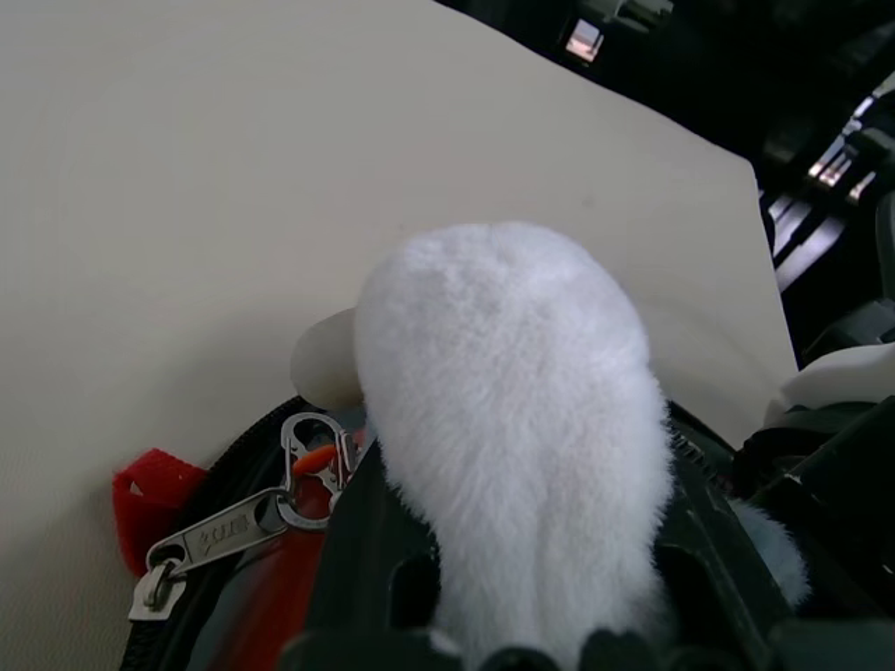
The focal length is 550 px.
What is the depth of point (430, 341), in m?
0.066
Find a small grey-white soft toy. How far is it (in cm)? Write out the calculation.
Location: (511, 390)
Endpoints: (391, 483), (663, 402)
Apparent span = √((663 − 391)² + (483 − 402)²) = 284 px
True span ≈ 3.5 cm
Distance from the camera = focal length × true span / apparent span = 550 × 3.5 / 284 = 6.8 cm
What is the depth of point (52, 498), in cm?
12.3
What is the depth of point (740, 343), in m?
0.276
